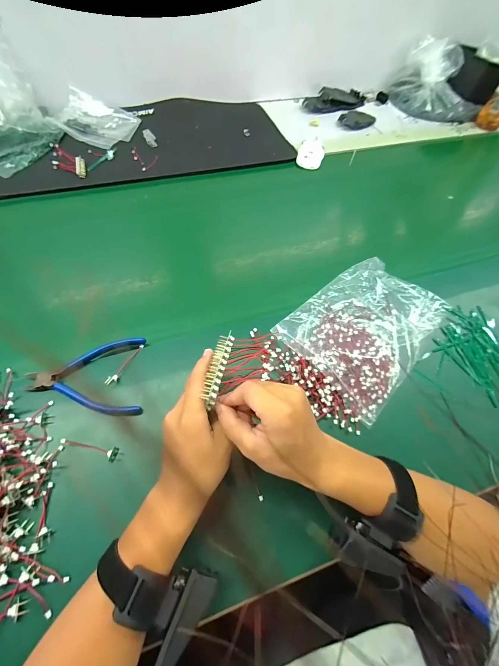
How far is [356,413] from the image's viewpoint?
376 millimetres

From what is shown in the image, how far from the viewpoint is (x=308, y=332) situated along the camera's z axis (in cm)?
42.7

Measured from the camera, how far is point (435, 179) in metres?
0.976

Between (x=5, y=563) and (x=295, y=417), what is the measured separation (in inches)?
11.98

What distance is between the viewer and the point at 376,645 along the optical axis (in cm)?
39.2

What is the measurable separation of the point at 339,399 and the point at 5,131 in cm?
79.6

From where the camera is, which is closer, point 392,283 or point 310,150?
point 392,283

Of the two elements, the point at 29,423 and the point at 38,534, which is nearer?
the point at 38,534

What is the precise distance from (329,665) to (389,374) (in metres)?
0.387

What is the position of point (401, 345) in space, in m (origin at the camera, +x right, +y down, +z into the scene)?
(0.219, 0.019, 0.423)

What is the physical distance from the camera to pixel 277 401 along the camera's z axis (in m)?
0.255

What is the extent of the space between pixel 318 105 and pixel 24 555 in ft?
3.574

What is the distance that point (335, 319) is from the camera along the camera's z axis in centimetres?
42.8

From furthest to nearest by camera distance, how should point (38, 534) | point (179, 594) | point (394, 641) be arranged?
point (394, 641) > point (38, 534) > point (179, 594)

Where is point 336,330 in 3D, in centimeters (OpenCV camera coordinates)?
(12.5, -0.3, 41.9)

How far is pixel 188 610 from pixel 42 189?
2.304 feet

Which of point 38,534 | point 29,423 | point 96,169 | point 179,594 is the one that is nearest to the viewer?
point 179,594

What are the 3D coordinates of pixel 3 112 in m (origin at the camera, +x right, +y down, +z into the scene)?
(-0.484, -0.433, 0.579)

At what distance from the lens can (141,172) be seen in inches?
24.05

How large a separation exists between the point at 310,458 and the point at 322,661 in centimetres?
34.5

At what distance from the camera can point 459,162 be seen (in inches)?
35.67

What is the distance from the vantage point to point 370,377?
0.386 m

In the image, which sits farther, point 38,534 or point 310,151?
point 310,151
